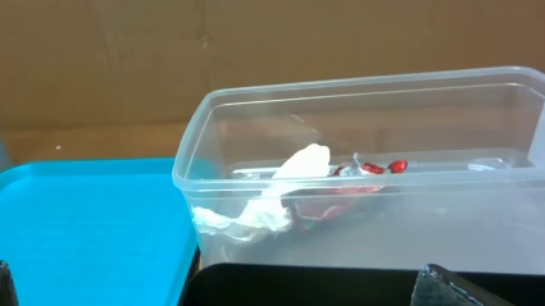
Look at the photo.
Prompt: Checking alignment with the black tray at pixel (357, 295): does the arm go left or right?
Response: right

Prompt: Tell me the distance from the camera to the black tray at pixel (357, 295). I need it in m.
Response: 0.282

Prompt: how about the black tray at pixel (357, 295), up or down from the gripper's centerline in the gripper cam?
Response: down

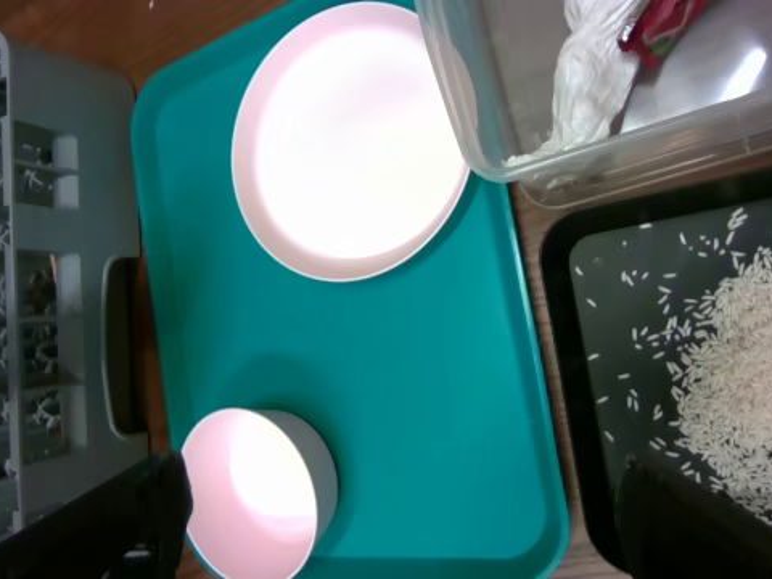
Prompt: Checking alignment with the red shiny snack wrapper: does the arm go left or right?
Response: right

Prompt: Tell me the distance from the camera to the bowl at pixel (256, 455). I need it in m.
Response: 0.388

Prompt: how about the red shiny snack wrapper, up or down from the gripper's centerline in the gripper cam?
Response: up

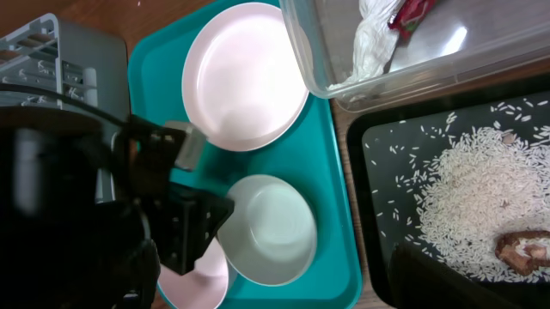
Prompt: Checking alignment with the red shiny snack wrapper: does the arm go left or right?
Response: right

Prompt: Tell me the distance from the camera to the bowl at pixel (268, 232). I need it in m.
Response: 0.342

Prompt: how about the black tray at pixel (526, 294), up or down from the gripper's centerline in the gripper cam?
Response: down

